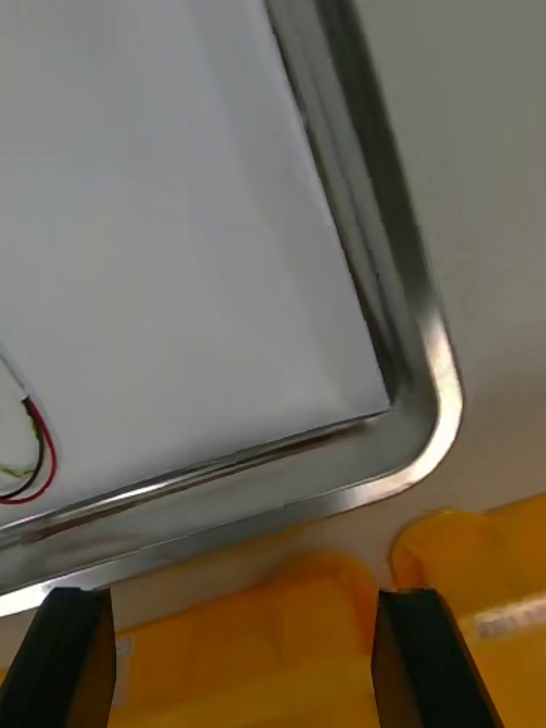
The z-distance from the camera to pixel [394, 439] is 238 millimetres.
The distance from the camera to pixel [343, 507] is 236 millimetres.
Of the two, pixel [284, 355] and pixel [93, 39], the farther is pixel [284, 355].
Pixel [84, 527] is at a depth of 257 millimetres.
The camera is separated from pixel [449, 164] by 218 millimetres.
